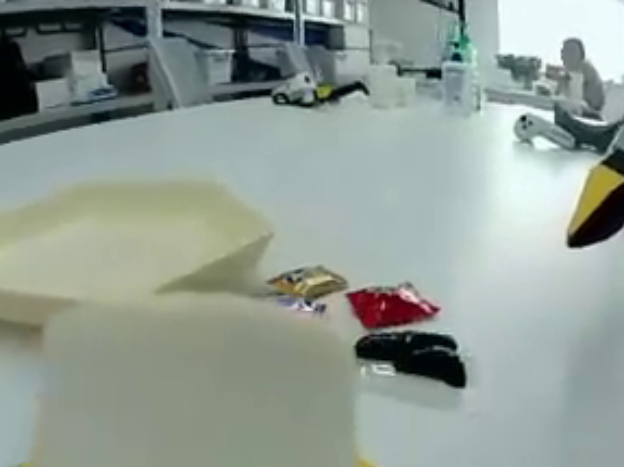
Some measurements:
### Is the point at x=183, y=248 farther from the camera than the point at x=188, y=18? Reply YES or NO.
NO

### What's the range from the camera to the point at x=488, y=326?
23.5 cm

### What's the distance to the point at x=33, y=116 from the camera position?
179.2 cm

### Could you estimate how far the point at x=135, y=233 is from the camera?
32.1 cm

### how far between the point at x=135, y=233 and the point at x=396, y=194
25.7 cm

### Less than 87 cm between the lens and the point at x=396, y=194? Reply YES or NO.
YES

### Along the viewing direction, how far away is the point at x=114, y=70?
259.5 cm

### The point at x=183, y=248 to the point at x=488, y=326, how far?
19.8 cm

